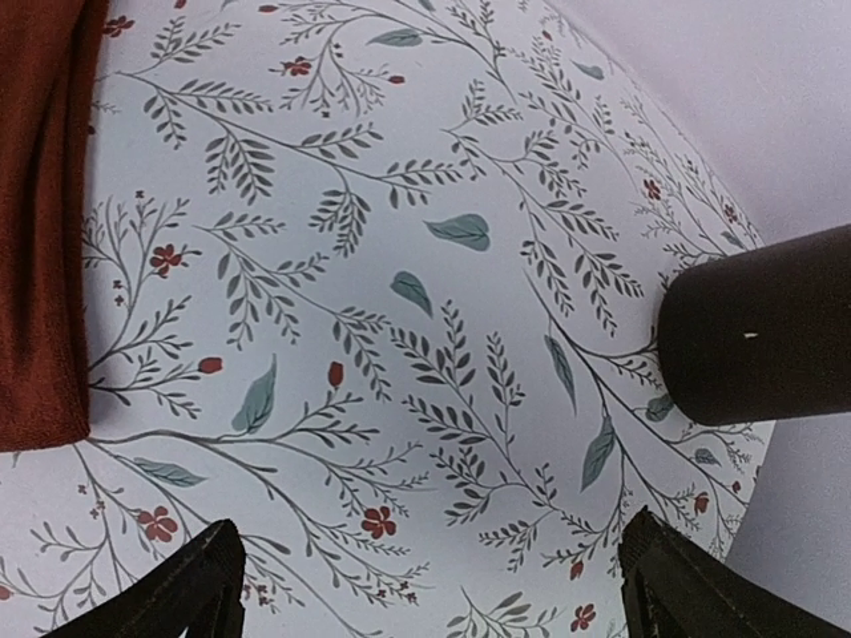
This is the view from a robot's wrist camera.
Operator: Which image direction, left or right, takes a centred tool away from the matte black tapered tube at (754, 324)?
Robot: left
Operator: Would you need to add to the matte black tapered tube's x-coordinate to reach the centre's x?
Robot: no
Operator: In a right-to-left scan of the image, is the dark red towel at (40, 351) met after or before the midpoint?
Robot: after
Operator: To tow the dark red towel at (40, 351) toward the nearer side edge of the picture, do you pull it right?
Robot: no
